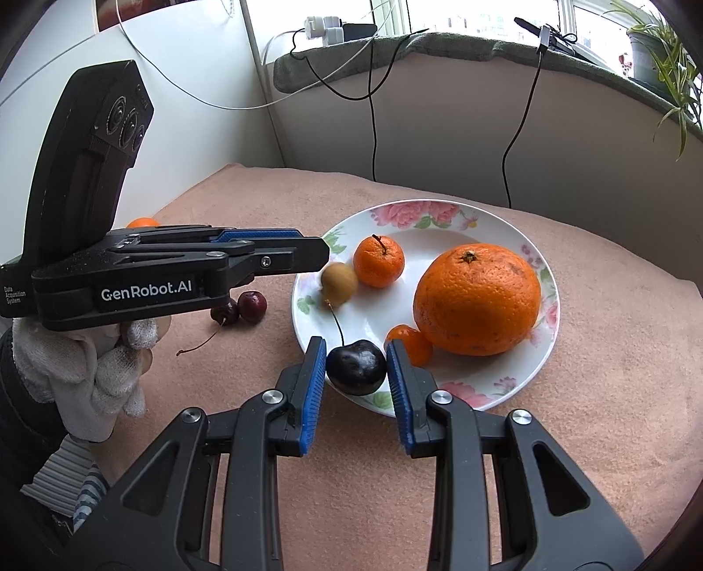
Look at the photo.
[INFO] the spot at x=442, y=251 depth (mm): 211
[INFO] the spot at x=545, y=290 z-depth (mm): 146
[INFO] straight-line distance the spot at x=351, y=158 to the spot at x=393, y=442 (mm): 475
